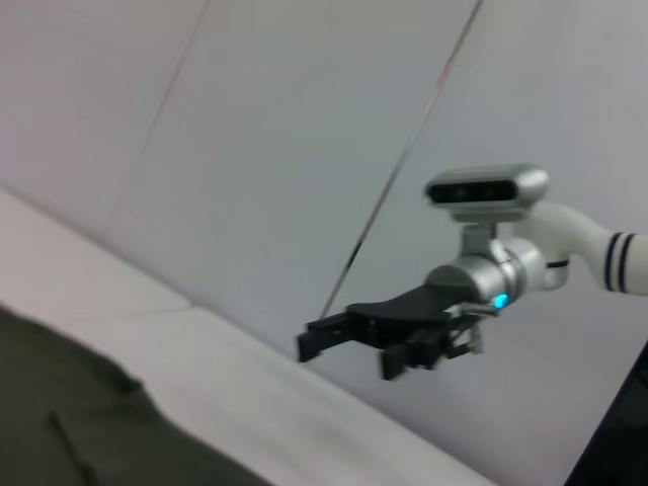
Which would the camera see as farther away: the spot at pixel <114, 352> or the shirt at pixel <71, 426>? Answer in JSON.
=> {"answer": "spot at pixel <114, 352>"}
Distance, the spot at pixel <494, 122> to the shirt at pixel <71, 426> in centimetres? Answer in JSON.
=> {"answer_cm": 63.3}
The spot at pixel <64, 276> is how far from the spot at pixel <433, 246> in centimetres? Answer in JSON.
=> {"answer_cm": 48.4}
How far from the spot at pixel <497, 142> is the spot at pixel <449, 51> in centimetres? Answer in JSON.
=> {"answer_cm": 14.2}
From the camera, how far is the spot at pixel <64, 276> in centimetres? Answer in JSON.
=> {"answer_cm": 77.8}
